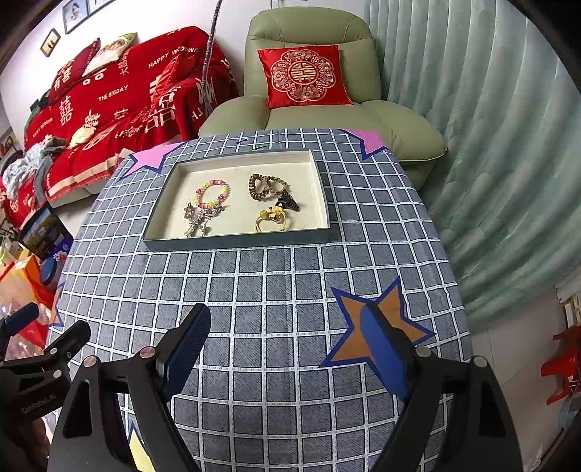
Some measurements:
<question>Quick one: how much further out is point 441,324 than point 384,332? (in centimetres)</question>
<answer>15.7</answer>
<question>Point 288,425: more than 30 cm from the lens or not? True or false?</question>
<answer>False</answer>
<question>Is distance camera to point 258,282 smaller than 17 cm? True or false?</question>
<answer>False</answer>
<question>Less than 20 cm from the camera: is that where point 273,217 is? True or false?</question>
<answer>False</answer>
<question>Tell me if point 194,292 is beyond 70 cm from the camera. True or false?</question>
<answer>False</answer>
